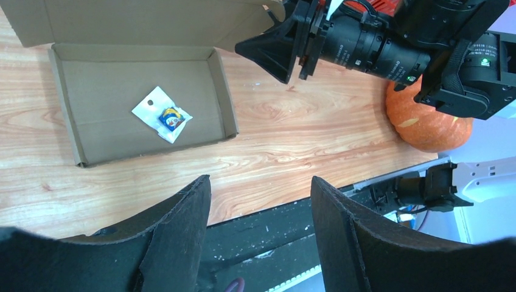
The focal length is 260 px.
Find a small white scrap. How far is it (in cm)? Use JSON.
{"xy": [151, 107], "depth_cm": 35.6}
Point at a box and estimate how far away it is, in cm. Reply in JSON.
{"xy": [133, 45], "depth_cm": 31.7}
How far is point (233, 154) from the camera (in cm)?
41.3
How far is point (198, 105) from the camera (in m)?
0.395
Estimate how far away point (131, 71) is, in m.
0.352
